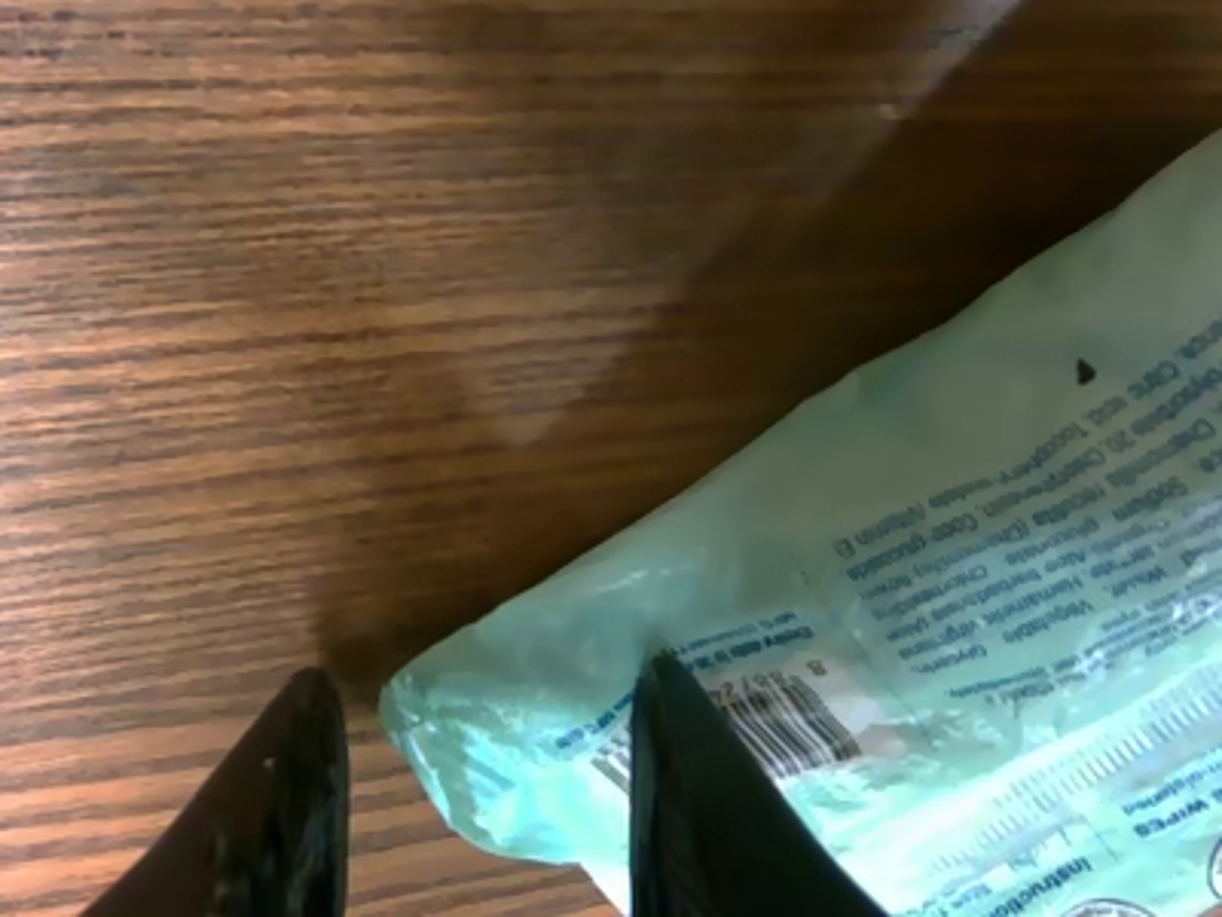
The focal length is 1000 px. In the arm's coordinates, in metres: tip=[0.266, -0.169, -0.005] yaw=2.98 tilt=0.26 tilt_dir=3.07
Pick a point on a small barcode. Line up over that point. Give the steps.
Small barcode: pixel (780, 716)
Going straight down, the gripper lands at: (481, 719)
Offset right in the image ≈ 0.027 m
Offset up in the image ≈ 0.003 m
Image right, in the arm's axes = (cos(yaw), sin(yaw)) = (cos(2.98), sin(2.98)) = (-0.987, 0.161)
Image up, in the arm's axes = (-sin(yaw), cos(yaw)) = (-0.161, -0.987)
Move = offset right × image right + offset up × image up = 0.027 × (-0.987, 0.161) + 0.003 × (-0.161, -0.987) = (-0.027, 0.001) m
Goal = tip + move = (0.266, -0.169) + (-0.027, 0.001) = (0.239, -0.168) m
Distance to move = √((-0.027)² + 0.001²) = 0.027 m
Lined up before the move (within 0.02 m)? 0.027 ≥ 0.02, so no
